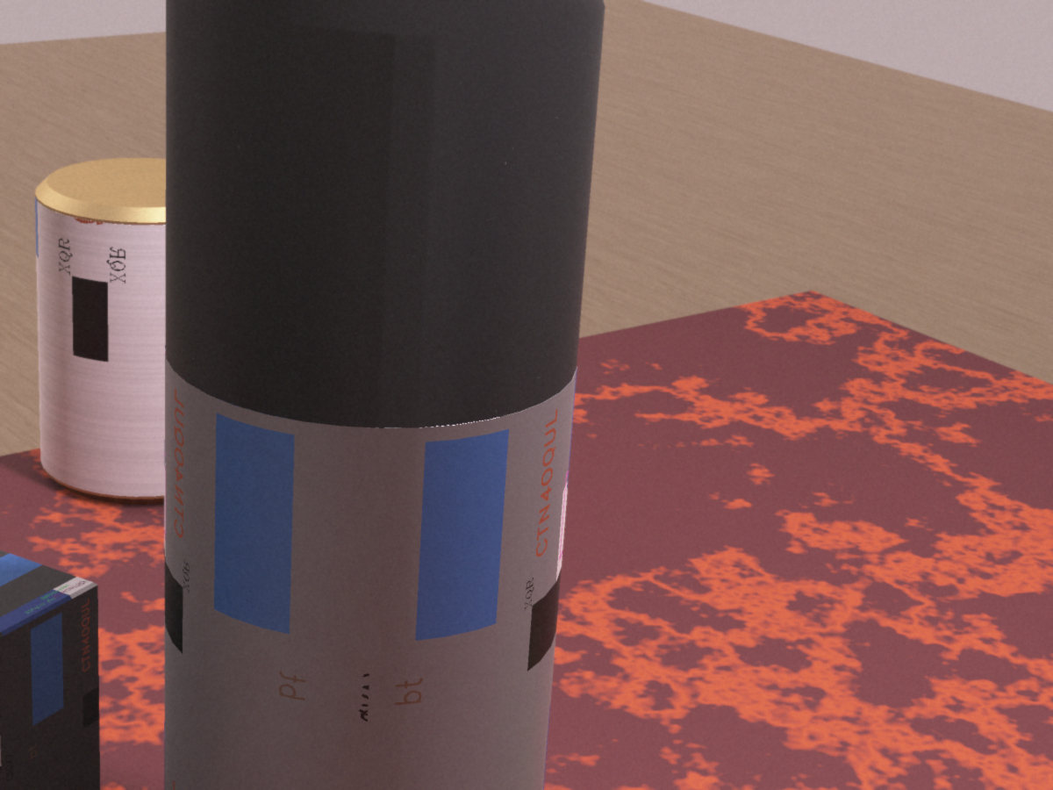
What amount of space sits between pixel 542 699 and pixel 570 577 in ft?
0.80

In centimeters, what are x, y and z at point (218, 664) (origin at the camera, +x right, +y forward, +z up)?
(-6.4, 42.5, -5.7)

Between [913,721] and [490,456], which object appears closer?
[490,456]

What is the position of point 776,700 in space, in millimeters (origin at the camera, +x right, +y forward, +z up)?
(77, 622, -94)

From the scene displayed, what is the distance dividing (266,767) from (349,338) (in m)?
0.10

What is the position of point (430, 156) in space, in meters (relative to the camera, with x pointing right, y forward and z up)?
(-0.018, 0.378, 0.044)

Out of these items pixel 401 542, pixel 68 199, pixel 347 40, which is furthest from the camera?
pixel 68 199

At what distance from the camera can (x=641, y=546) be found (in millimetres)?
720

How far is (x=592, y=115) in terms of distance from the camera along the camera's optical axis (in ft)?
1.34

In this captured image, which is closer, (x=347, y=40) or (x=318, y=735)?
(x=347, y=40)

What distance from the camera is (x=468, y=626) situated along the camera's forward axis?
0.42 meters

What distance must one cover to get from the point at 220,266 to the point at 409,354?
1.61 inches

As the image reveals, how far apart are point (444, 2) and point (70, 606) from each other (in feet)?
0.66

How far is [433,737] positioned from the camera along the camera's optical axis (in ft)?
1.39

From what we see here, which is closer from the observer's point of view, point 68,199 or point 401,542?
point 401,542

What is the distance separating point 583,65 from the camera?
0.40 metres

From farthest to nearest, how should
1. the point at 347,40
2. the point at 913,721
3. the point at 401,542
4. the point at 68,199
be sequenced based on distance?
the point at 68,199, the point at 913,721, the point at 401,542, the point at 347,40

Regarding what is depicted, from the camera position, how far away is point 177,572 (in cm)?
43.1

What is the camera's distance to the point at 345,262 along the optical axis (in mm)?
383

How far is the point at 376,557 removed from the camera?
40.6 centimetres

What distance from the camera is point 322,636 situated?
412 millimetres

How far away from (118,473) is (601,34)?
36.2cm

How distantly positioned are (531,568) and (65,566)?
29.3cm
